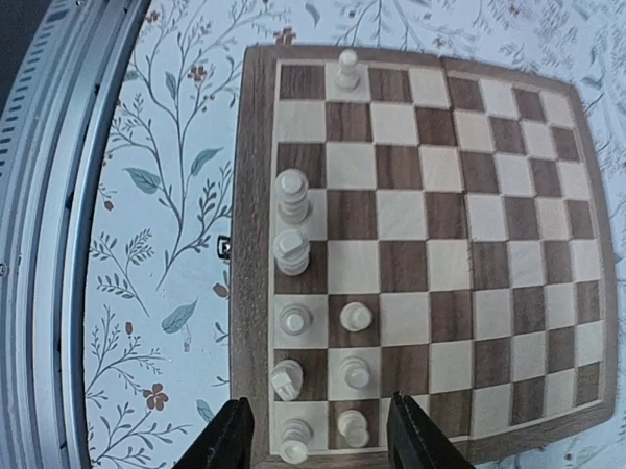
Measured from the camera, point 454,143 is 0.217 metres away.
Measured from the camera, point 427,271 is 0.200 metres away.
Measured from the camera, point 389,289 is 0.197 metres away.
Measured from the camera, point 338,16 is 0.266 metres away.
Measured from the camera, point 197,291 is 0.217 metres away.
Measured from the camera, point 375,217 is 0.205 metres away.
